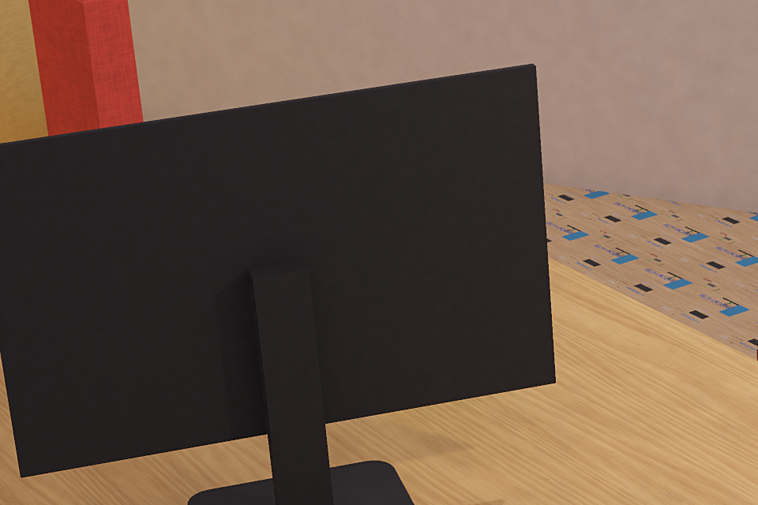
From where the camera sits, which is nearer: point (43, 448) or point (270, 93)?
point (43, 448)

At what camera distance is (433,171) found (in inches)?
84.45

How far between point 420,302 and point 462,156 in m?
0.154

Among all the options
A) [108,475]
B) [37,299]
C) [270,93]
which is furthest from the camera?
[270,93]

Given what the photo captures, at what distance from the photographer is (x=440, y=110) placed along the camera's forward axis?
6.974ft

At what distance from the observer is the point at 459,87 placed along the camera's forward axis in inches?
83.55

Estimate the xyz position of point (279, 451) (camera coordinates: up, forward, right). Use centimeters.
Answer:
(-19.6, 218.0, -9.8)

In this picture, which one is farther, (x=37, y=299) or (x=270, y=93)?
(x=270, y=93)

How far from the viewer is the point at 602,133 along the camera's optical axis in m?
5.551

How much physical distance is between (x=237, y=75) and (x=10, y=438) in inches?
147.99

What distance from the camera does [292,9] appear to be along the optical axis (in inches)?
235.54

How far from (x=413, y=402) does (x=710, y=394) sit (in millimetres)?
391

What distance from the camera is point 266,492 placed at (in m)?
2.284

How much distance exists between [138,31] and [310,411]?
4.280 metres

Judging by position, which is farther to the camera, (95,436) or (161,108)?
(161,108)

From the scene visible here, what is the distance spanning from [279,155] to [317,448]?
300 mm

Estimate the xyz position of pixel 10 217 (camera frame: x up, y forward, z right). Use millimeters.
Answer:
(33, 2065, -344)

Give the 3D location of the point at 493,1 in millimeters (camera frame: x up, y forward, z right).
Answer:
(635, 5600, 291)

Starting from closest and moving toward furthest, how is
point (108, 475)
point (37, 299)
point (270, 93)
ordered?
point (37, 299) < point (108, 475) < point (270, 93)

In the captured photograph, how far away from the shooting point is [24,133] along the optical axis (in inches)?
248.13

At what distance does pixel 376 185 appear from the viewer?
2.136m

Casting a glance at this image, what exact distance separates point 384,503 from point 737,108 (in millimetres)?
3239

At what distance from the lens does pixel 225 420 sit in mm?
2184
